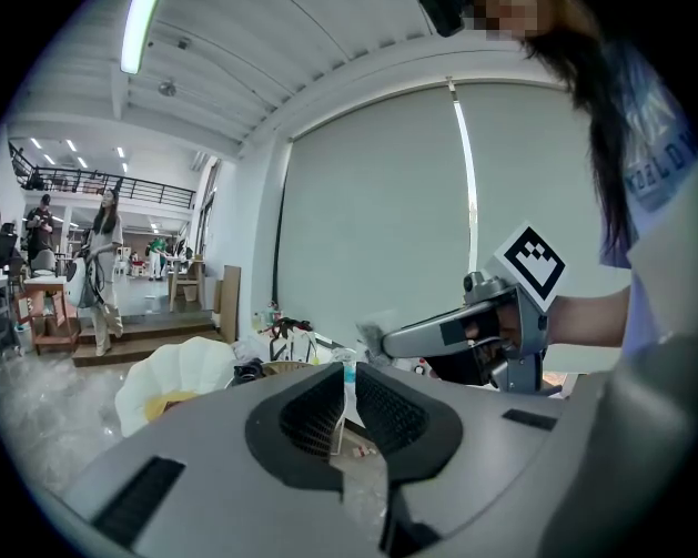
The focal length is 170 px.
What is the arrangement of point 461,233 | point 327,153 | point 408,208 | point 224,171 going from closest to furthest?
point 461,233 → point 408,208 → point 327,153 → point 224,171

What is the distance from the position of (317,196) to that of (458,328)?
4.878 ft

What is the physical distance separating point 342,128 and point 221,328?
8.936ft

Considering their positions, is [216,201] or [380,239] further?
[216,201]

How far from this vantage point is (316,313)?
4.434 ft

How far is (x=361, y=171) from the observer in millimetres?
1112

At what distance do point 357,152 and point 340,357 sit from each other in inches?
59.99

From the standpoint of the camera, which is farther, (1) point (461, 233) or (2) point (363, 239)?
(2) point (363, 239)

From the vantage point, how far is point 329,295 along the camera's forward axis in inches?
50.16

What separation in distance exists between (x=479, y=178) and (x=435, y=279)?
619mm

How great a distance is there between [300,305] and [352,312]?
563 millimetres

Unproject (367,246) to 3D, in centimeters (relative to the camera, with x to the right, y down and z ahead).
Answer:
(12.4, -21.2, 108.4)

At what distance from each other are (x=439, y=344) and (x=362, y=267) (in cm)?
97.5

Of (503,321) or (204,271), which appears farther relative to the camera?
(204,271)

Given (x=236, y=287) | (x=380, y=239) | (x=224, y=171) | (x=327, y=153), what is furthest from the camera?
(x=224, y=171)

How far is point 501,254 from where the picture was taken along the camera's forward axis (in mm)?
121

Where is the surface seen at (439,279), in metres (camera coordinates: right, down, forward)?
(0.484, 0.000, 0.829)

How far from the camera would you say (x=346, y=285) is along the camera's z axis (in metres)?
1.180

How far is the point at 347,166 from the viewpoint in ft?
3.875

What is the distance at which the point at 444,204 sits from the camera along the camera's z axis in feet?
2.657

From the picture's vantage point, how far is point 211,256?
2.479 metres

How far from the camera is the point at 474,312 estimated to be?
13.4 cm

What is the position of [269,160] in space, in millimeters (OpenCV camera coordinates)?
(-850, -1264, 1469)
